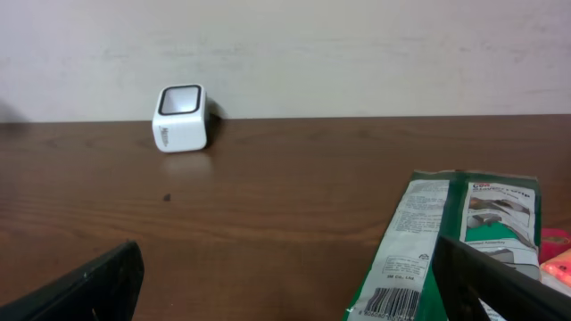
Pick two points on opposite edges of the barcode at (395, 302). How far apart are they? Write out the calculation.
Physical span: about 3.3 cm
Endpoints: (370, 298), (416, 307)
Span in pixels = sqrt((416 - 370)^2 + (307 - 298)^2) = 47 px
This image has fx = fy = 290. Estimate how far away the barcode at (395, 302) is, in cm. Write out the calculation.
Depth = focal length * physical span / span in pixels = 290 * 3.3 / 47 = 20.4 cm
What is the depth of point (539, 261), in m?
0.230
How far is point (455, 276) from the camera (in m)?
0.084
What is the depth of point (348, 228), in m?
0.332
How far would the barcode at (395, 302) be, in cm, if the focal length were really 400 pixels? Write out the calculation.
Depth = focal length * physical span / span in pixels = 400 * 3.3 / 47 = 28.1 cm
